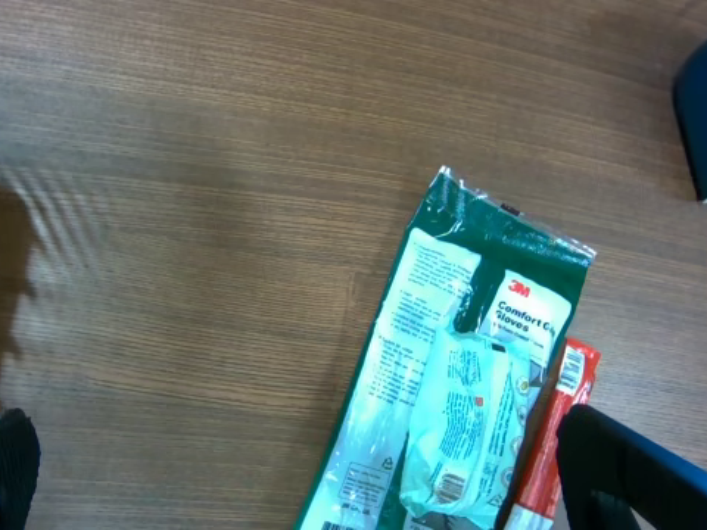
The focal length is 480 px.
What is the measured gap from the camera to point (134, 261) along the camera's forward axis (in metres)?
0.294

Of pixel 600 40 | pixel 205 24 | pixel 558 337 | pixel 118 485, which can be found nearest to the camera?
pixel 118 485

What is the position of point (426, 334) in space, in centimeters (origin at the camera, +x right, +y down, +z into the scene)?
(4.6, 4.5, 31.5)

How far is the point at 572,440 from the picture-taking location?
8.8 cm

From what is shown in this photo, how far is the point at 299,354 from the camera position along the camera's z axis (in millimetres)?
314

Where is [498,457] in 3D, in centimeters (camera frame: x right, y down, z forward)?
(8.7, 11.6, 29.6)

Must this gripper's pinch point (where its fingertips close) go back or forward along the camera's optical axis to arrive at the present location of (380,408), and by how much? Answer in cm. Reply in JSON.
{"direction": "forward", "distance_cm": 20.8}

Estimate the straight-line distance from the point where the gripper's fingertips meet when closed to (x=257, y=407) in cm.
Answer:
22.4

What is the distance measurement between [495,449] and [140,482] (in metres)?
0.218

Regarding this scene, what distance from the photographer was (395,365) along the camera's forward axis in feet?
1.010

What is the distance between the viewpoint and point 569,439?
89 mm

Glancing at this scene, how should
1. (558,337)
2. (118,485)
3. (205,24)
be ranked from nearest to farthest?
(118,485)
(205,24)
(558,337)

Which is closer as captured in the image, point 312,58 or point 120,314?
point 120,314

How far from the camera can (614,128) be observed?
388mm

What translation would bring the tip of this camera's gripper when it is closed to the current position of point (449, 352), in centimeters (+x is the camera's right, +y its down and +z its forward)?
(6.8, 2.0, 20.5)

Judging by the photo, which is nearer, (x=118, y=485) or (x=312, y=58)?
(x=118, y=485)

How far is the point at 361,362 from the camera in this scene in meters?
0.308

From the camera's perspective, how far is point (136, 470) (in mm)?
284

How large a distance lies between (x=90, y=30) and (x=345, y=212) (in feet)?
0.683

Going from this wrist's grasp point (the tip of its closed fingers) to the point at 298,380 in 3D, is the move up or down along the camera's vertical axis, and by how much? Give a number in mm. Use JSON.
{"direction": "down", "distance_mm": 42}

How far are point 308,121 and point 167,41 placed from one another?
0.356ft

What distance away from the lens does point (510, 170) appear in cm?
36.3

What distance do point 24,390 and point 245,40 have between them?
269 mm

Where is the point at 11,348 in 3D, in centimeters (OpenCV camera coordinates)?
(-20.9, 5.1, 27.2)

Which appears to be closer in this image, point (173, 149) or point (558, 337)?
point (173, 149)

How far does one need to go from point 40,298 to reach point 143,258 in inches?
2.62

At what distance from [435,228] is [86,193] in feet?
0.755
